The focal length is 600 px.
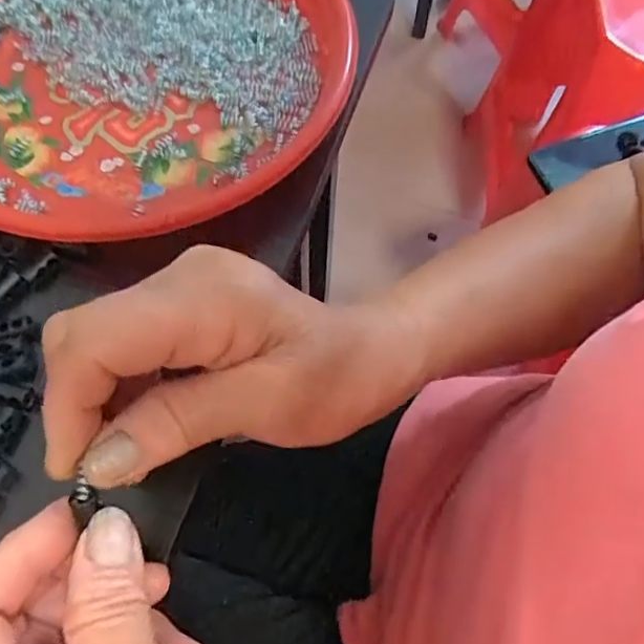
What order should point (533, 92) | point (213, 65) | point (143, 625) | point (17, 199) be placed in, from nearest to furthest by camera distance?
point (143, 625) < point (17, 199) < point (213, 65) < point (533, 92)

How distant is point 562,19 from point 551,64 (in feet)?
0.36

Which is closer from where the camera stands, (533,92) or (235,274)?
(235,274)

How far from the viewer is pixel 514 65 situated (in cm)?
129.8

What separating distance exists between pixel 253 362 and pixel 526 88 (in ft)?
4.26

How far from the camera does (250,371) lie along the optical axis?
7.31 inches

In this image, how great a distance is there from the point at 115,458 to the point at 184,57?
23.7 centimetres

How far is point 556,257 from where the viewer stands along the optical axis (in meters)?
0.32

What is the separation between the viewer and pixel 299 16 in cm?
34.6

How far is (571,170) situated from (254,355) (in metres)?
0.64

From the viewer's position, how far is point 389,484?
16.04 inches

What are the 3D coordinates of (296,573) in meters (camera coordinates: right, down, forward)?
(-0.016, 0.159, 0.379)

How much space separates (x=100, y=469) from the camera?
0.606ft

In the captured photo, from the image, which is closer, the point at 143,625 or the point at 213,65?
the point at 143,625

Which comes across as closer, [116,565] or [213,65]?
[116,565]

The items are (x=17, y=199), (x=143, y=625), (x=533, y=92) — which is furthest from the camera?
(x=533, y=92)

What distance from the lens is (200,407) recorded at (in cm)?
18.8

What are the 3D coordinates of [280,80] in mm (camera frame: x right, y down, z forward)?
(-23, -131, 327)

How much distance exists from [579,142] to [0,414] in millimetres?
656

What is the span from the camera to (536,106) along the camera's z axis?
129.6 centimetres

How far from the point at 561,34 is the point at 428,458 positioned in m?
1.09

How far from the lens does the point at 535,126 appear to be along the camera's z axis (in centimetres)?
132.3

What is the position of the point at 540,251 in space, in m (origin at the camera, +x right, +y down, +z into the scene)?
(0.117, -0.038, 0.326)
